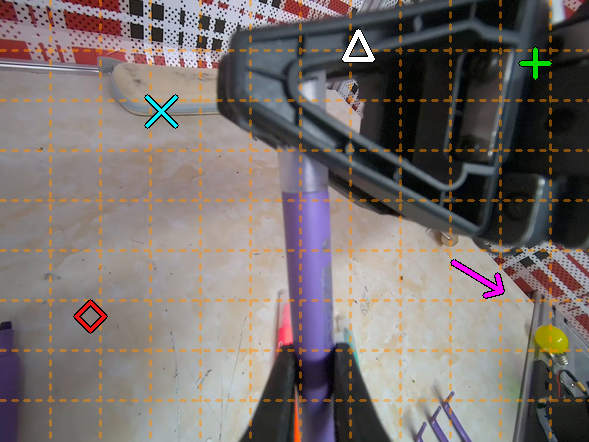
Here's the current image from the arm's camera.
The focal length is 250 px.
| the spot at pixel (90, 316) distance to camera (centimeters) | 22.1 |
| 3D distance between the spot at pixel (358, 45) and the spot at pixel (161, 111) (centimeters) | 38.7 |
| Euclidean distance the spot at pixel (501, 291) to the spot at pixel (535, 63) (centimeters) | 57.3 |
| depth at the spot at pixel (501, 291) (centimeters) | 47.5 |
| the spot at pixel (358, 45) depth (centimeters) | 5.9 |
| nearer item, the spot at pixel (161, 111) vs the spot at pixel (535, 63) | spot at pixel (535, 63) |
